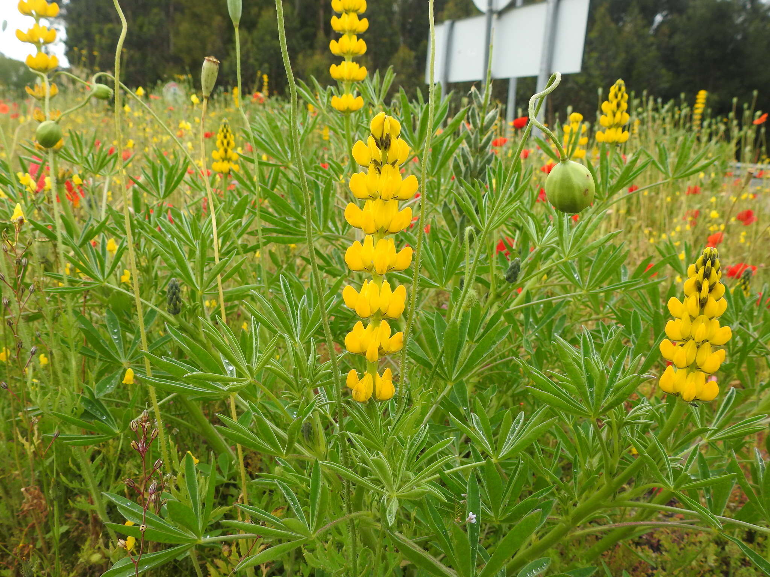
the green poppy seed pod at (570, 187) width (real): 1.8 cm.
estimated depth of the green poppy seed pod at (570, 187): 25.3 cm.
